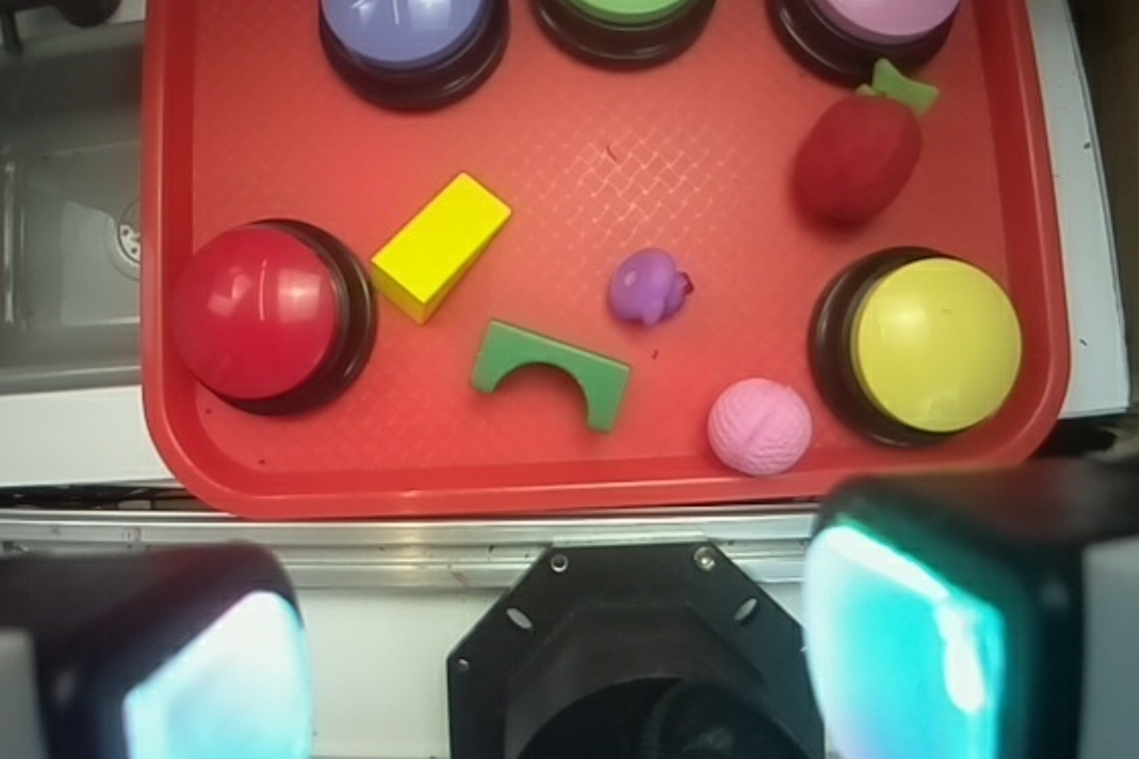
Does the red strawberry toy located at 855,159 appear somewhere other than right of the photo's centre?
No
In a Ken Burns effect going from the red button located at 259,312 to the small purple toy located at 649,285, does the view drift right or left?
Right
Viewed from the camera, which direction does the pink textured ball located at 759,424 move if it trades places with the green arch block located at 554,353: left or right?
Left
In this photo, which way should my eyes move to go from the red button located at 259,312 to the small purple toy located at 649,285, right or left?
Right
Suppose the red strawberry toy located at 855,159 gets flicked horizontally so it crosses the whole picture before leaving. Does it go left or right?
Left
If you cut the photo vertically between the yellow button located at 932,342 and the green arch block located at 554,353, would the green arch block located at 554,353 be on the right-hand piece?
No
